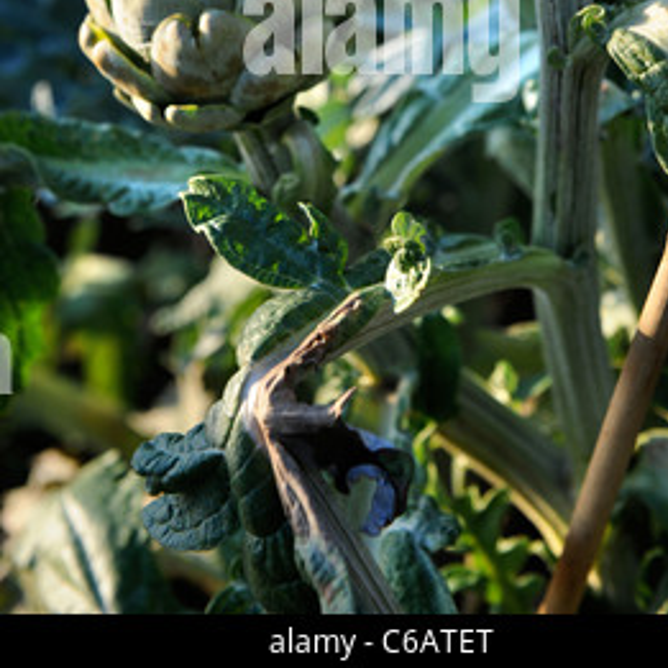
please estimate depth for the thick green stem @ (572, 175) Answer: roughly 0.705 m
